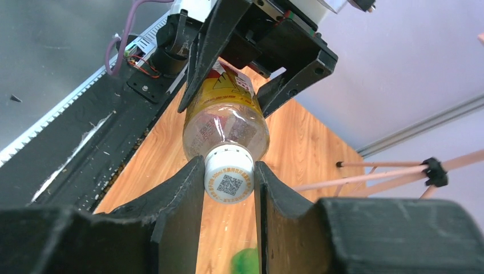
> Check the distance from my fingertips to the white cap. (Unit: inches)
roughly 0.7 inches
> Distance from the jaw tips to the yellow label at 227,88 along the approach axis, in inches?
roughly 2.9 inches
